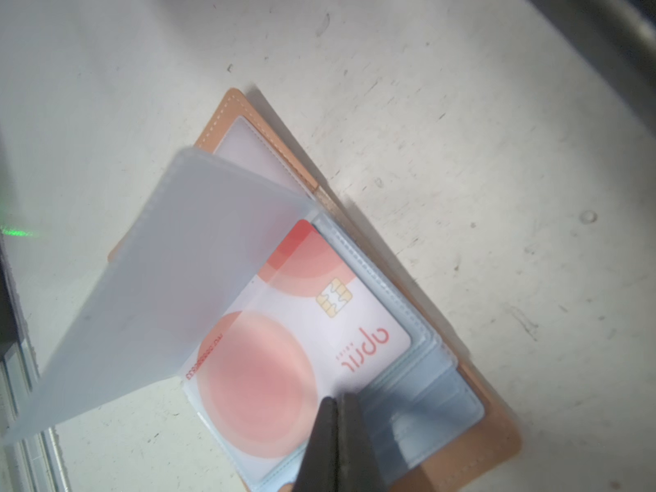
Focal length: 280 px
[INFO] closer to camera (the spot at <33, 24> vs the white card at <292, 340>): the white card at <292, 340>
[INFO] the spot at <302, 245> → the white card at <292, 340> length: 3.2 cm
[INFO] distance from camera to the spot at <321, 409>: 8.5 cm
